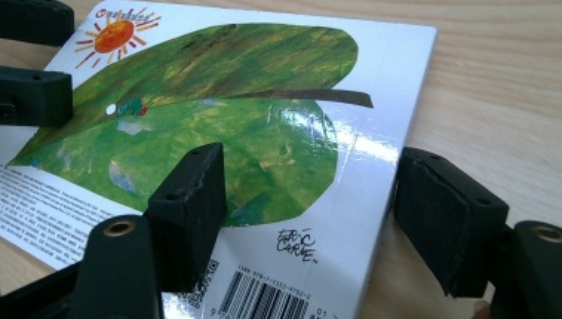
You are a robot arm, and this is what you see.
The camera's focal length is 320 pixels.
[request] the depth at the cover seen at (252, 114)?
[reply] about 10.8 cm
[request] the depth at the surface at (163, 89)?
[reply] about 13.2 cm
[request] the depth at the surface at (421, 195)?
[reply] about 8.0 cm
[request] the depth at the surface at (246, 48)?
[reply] about 12.9 cm
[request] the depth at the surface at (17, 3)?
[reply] about 15.8 cm
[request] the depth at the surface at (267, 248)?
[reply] about 8.7 cm
